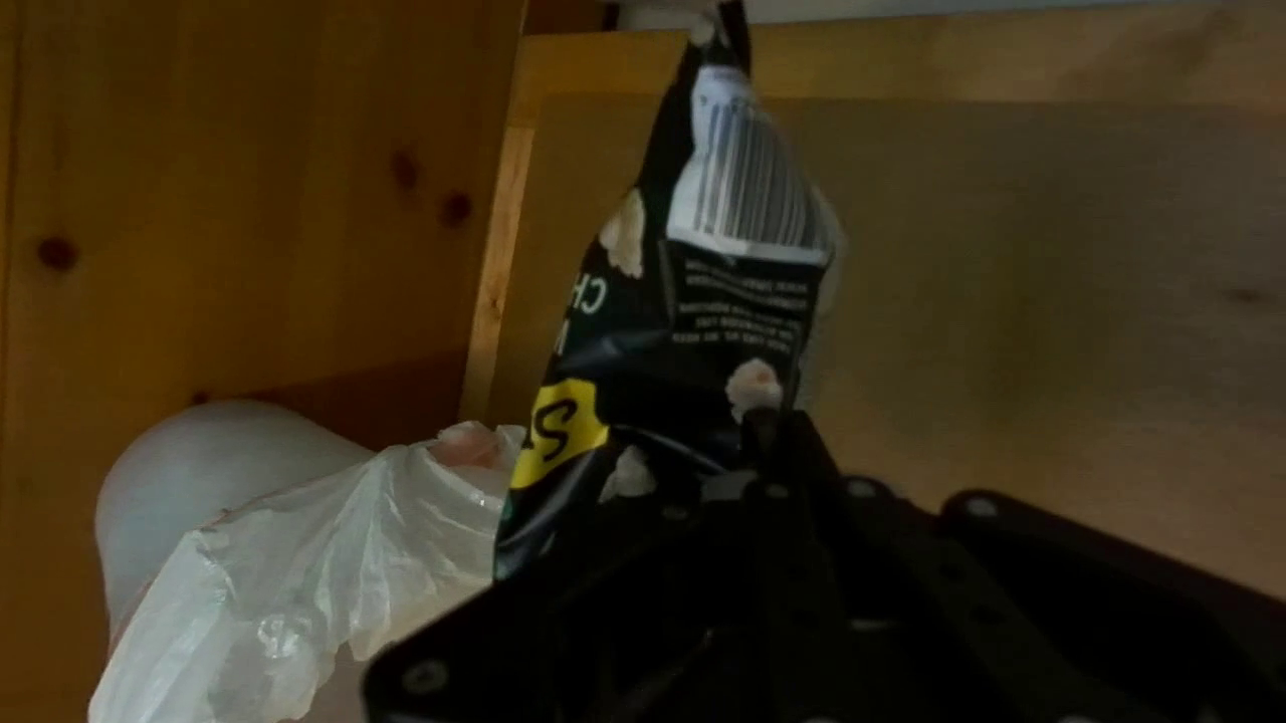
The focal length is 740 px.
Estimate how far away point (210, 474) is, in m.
0.41
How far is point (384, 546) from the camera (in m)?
0.29
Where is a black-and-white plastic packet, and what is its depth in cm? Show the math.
Pixel: (707, 267)
Endpoints: (578, 276), (806, 352)
Size in the image = sqrt((806 - 578)**2 + (352 - 276)**2) = 240 px
Actual size ~ 4.9 cm
Depth = focal length * actual size / size in the image = 740 * 4.9 / 240 = 15.1 cm
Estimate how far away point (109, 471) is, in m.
0.48
